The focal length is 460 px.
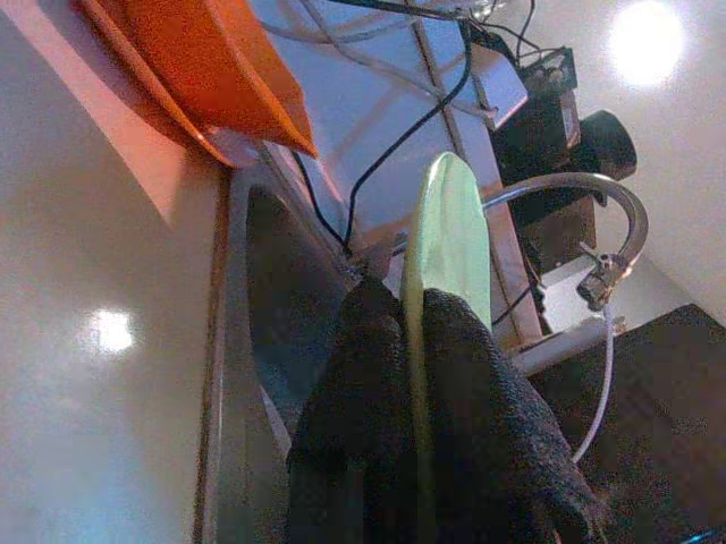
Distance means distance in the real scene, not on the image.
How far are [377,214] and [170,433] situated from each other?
503 millimetres

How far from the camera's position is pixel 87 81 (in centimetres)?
18.7

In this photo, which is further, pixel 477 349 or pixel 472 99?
pixel 472 99

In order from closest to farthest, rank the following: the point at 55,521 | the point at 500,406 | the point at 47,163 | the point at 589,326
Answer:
the point at 500,406
the point at 55,521
the point at 47,163
the point at 589,326

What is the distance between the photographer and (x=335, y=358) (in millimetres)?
70

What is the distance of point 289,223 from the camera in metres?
0.442

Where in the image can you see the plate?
[447,227]

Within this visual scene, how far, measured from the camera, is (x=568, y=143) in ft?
2.328

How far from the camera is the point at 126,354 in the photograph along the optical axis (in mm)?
140

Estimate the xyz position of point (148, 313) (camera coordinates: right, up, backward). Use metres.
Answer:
(-0.075, -0.013, -0.159)

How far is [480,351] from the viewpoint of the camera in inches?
2.73

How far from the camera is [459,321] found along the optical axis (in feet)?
0.249

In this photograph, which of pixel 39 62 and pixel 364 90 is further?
pixel 364 90

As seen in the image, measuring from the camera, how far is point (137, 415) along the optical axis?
0.133 m

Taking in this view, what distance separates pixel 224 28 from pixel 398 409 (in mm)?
205

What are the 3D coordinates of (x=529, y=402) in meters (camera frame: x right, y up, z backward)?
(0.023, -0.018, -0.064)

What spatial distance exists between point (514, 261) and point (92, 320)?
644 mm

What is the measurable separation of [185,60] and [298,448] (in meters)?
0.223
